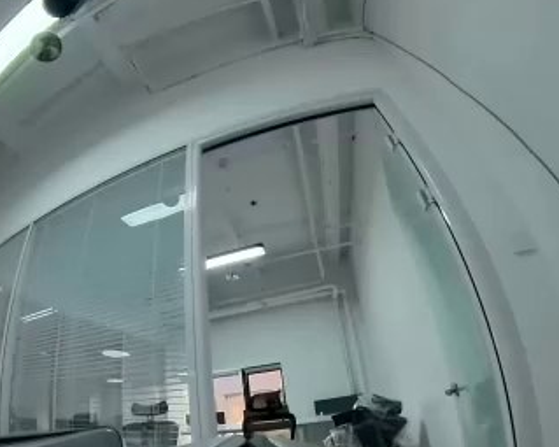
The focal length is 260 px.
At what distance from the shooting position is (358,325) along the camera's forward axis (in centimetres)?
435.0

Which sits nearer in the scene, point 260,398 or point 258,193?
point 260,398

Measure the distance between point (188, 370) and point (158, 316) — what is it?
0.26 meters

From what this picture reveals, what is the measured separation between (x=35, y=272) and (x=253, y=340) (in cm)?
397.9

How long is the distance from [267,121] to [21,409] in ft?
6.45

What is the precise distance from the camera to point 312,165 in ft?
10.90

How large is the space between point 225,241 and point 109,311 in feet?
11.61

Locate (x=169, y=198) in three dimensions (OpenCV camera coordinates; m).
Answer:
(-0.508, -0.131, 1.209)

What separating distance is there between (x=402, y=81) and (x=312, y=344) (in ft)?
13.39

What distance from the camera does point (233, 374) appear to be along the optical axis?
428.5 cm

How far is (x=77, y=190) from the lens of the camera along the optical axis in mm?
1416

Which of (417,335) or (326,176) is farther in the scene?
(326,176)

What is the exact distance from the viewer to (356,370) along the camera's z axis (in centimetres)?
390.7

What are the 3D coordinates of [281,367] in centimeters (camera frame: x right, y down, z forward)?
(6.4, 249.1, 417.4)

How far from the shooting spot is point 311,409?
3.66 metres

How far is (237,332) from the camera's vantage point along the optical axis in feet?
15.30

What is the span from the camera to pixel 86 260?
1125 mm

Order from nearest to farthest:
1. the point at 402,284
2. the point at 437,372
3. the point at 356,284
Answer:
the point at 437,372 → the point at 402,284 → the point at 356,284

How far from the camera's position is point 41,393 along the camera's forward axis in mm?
793

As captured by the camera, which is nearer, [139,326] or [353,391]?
[139,326]

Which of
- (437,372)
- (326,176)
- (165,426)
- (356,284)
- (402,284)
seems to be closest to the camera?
(165,426)

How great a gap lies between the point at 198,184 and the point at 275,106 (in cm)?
60.2

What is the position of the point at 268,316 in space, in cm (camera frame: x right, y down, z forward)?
(-18.5, 171.1, 472.2)
